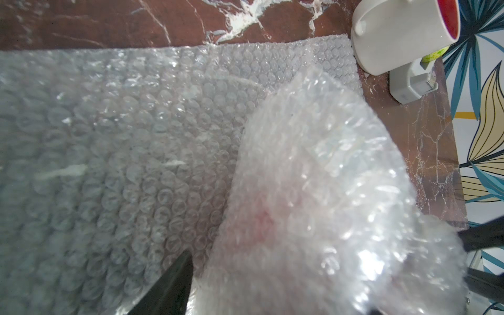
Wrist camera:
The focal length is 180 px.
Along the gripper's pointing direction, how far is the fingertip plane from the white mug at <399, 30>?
17 centimetres.
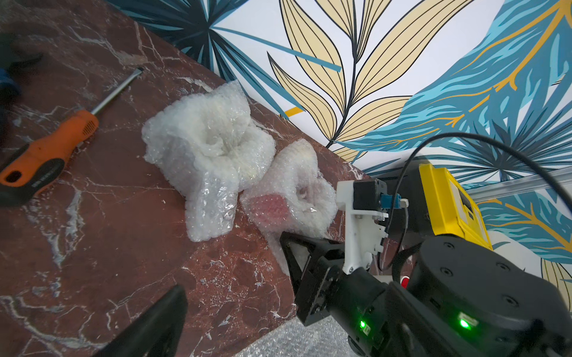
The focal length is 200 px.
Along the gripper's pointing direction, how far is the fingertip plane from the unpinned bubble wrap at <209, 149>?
12 centimetres.
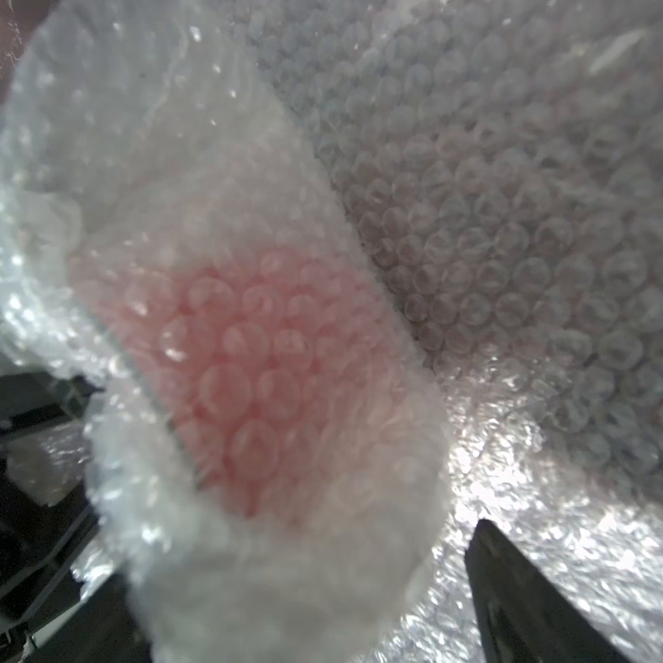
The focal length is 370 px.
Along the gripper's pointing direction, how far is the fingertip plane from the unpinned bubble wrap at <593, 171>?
4 centimetres.
